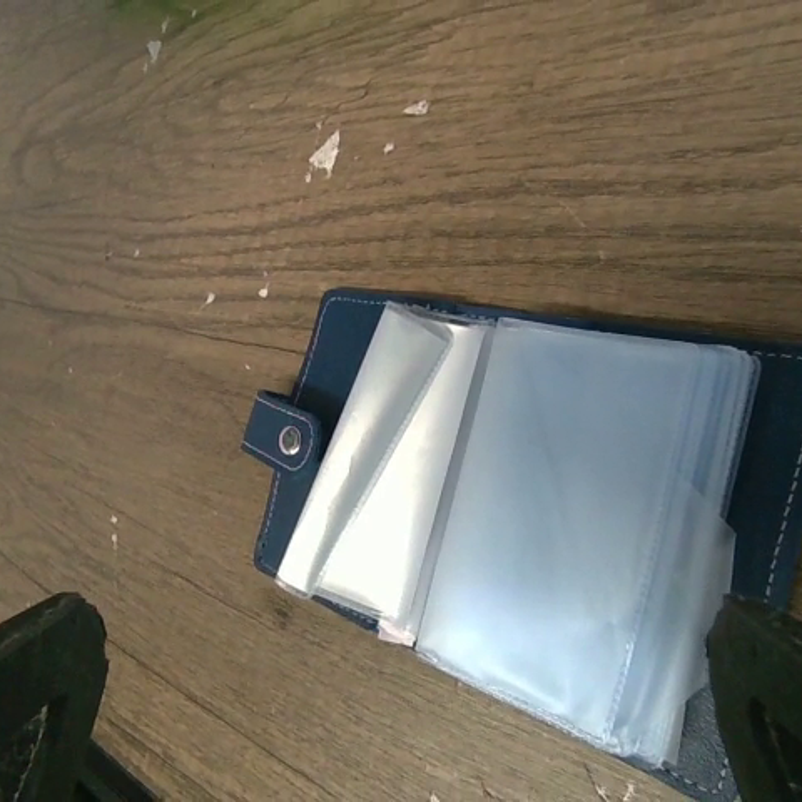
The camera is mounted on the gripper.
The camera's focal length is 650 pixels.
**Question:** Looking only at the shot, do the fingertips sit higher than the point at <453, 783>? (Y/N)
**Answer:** Y

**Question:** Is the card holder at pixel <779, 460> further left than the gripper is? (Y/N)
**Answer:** N

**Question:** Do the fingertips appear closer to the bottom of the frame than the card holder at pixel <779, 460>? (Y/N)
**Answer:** Y

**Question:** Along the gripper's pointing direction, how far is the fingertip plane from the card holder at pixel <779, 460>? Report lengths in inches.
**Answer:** About 2.1 inches

